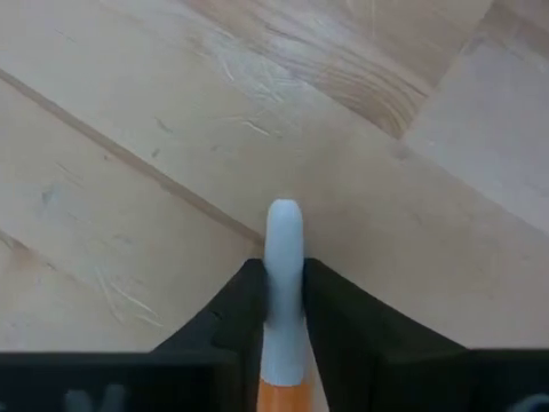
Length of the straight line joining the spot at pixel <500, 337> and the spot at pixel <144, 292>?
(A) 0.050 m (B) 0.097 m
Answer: B
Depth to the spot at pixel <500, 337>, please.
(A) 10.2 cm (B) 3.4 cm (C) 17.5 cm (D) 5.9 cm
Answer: A
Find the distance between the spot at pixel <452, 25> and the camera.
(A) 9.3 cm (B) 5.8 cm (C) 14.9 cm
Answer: A
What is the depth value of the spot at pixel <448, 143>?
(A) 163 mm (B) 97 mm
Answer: B
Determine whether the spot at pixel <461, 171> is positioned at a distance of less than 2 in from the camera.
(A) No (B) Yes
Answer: A
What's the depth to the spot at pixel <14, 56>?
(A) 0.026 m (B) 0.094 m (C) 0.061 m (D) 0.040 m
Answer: B
